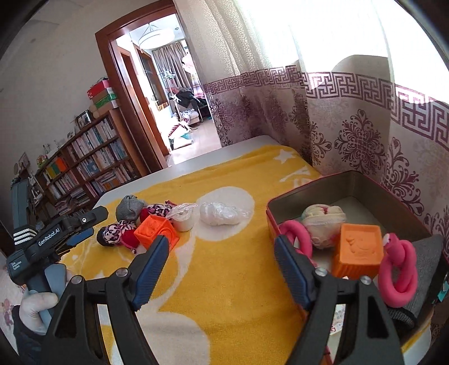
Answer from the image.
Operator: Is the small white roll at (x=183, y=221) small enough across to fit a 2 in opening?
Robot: yes
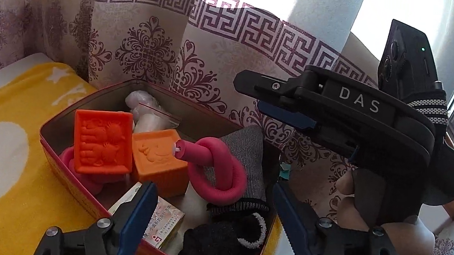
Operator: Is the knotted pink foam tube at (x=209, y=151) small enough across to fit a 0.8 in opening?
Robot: no
